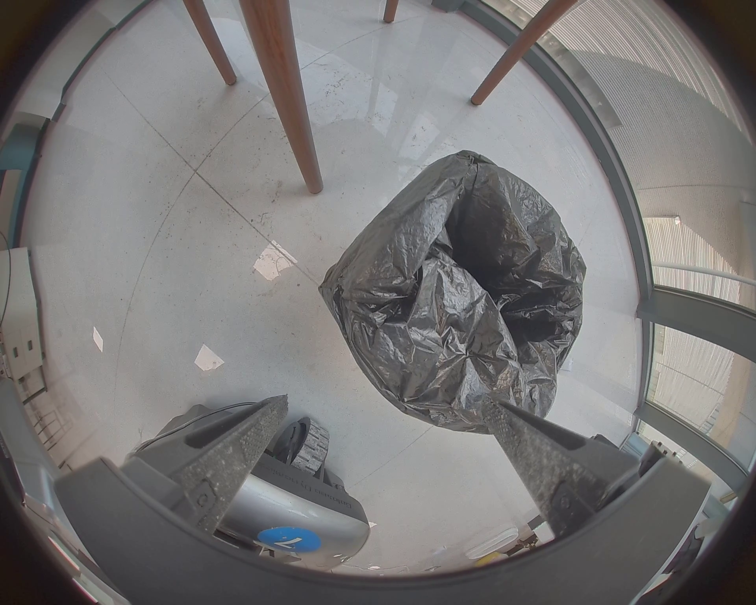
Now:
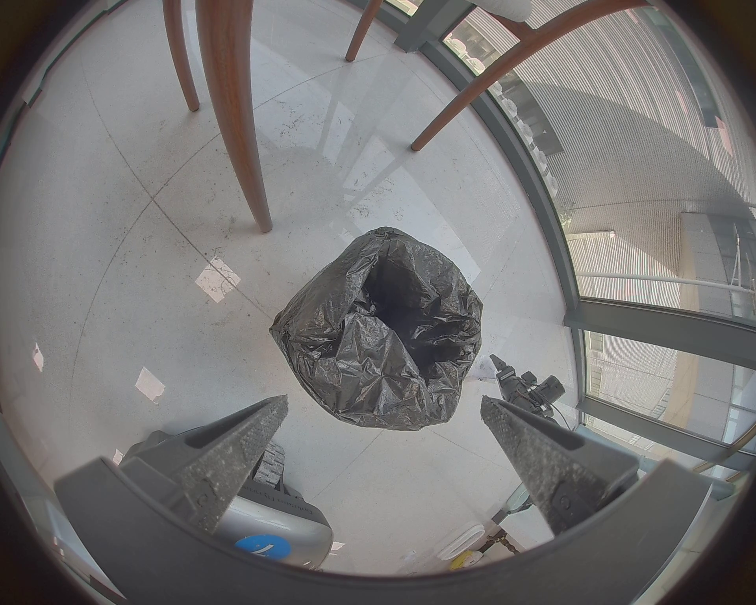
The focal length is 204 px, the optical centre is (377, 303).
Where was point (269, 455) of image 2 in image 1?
[313, 439]
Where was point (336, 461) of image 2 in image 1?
[383, 449]
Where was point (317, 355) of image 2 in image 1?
[380, 318]
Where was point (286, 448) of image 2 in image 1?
[332, 432]
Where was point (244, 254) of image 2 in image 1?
[293, 218]
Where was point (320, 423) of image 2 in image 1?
[371, 407]
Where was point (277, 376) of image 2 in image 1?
[327, 353]
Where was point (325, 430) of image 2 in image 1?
[375, 415]
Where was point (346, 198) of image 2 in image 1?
[404, 154]
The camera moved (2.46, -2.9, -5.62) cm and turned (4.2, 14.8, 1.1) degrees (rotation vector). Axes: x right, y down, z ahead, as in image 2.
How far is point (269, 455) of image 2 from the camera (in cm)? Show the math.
In image 1: (313, 439)
Lens distortion: too large to triangulate
Depth by eye ≈ 33.1 cm
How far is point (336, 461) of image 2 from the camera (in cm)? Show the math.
In image 1: (383, 449)
Lens distortion: too large to triangulate
Depth by eye ≈ 47.7 cm
